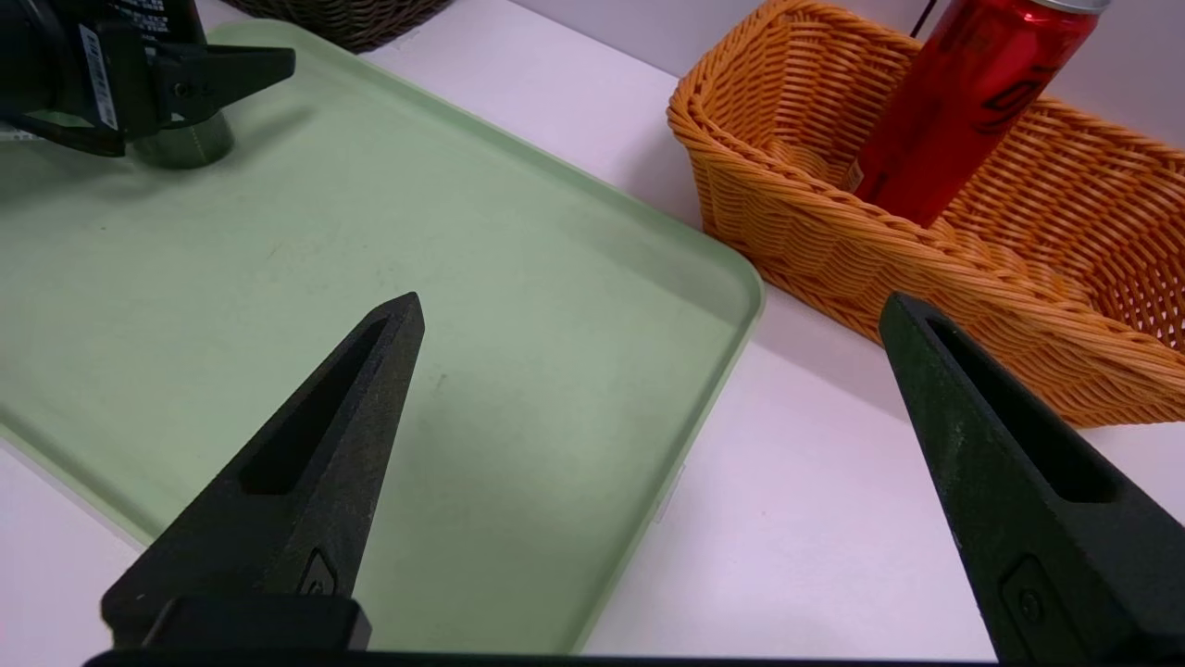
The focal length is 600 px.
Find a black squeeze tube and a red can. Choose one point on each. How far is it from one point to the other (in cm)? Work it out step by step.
Black squeeze tube: at (191, 146), depth: about 30.9 cm
Red can: at (1002, 44), depth: about 25.2 cm
Gap across the image: about 38.3 cm
Depth gap = 30.9 - 25.2 = 5.7 cm
Straight-line distance = sqrt(gap across the image^2 + depth gap^2) = sqrt(38.3^2 + 5.7^2) = 38.7 cm
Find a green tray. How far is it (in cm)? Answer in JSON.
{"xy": [191, 281], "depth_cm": 27.6}
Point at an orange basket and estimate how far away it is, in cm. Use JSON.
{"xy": [1047, 260], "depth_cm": 37.0}
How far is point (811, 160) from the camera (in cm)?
40.2
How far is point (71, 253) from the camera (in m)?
0.27
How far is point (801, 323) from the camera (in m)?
0.33
